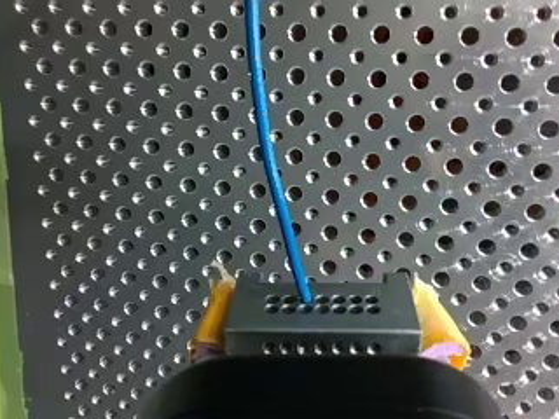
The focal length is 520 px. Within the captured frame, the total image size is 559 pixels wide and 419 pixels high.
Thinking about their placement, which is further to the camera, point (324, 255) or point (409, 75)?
point (324, 255)

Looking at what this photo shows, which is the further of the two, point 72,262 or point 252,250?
point 72,262

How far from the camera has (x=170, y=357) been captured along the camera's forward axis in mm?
329

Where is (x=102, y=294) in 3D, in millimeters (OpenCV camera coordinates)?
(-108, 52, 329)

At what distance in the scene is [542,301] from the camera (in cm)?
26.0

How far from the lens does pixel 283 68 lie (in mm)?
264

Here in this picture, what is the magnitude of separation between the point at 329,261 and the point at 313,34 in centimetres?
11.7

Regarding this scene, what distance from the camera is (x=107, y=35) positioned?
28.3cm

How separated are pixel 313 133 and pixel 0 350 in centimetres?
25.9

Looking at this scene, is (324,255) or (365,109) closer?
(365,109)

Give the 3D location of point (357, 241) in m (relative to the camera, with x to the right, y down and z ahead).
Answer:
(0.041, 0.017, 0.278)

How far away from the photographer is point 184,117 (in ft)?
0.939

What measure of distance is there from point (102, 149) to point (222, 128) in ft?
0.238

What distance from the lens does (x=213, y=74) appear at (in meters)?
0.275

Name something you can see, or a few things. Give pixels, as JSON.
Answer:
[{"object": "connector", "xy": [324, 315]}]

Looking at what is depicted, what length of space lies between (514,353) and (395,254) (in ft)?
0.281

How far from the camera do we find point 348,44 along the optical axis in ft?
0.828

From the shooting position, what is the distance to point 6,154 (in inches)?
12.57
